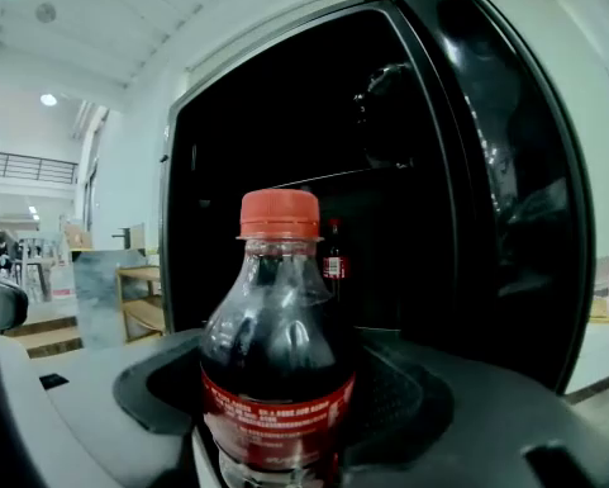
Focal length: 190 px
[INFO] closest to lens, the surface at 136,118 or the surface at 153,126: surface at 153,126
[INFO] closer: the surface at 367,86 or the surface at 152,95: surface at 367,86
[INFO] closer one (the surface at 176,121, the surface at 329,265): surface at 176,121
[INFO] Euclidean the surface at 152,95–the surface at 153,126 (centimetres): 50.4
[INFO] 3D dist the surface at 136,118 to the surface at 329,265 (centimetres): 249.1
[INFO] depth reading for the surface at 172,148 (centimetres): 23.2
